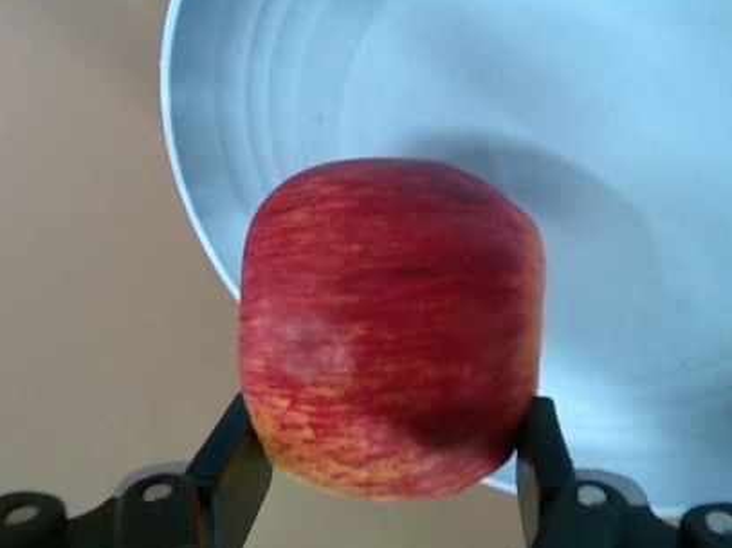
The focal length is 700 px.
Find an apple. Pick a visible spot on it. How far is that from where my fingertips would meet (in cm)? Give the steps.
Where the fingertips would meet: at (392, 455), depth ≈ 16.4 cm
Apple: at (392, 296), depth ≈ 12.8 cm
Forward = object depth − fingertip depth = 12.8 − 16.4 = -3.6 cm
Right of the fingertips ≈ 0.2 cm
Down from the fingertips ≈ -4.3 cm
Straight-line distance = √(forward² + right² + down²) = √((-3.6)² + 0.2² + (-4.3)²) = 5.6 cm
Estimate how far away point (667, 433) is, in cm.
20.0
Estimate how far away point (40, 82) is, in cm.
24.7
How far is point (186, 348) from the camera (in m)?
0.305
